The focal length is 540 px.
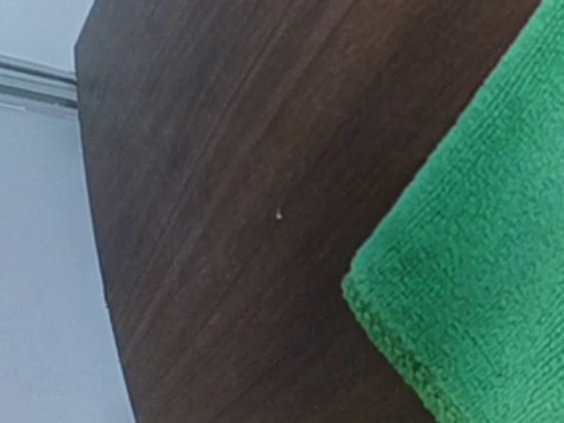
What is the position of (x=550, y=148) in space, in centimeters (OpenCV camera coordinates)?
(5.1, -1.2, 9.4)

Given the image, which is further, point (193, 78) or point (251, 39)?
point (193, 78)

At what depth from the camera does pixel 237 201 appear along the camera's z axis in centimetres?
19.8

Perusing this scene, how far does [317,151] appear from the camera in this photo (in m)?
0.165

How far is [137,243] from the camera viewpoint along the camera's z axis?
268 millimetres

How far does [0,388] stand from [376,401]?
0.250m

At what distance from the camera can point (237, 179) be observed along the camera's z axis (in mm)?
200

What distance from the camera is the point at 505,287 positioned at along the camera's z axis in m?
0.099

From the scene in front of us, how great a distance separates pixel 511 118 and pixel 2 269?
0.344m

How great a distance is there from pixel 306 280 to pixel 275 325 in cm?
2.1

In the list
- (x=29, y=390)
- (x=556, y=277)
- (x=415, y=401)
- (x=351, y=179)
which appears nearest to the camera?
(x=556, y=277)

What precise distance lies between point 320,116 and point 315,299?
56mm

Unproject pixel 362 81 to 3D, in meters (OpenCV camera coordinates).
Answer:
(0.023, -0.038, 0.153)

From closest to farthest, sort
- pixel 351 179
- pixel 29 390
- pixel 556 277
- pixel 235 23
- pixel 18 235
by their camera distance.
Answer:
pixel 556 277 → pixel 351 179 → pixel 235 23 → pixel 29 390 → pixel 18 235

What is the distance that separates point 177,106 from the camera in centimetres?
25.1

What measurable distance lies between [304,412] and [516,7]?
128 millimetres

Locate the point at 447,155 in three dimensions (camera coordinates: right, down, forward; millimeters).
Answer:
(36, -12, 112)

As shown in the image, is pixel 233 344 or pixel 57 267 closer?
pixel 233 344

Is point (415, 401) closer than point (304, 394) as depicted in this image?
Yes

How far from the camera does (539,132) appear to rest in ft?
0.313

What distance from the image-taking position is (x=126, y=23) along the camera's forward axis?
338 millimetres

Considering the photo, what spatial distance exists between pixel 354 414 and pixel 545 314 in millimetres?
68

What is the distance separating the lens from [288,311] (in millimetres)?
167
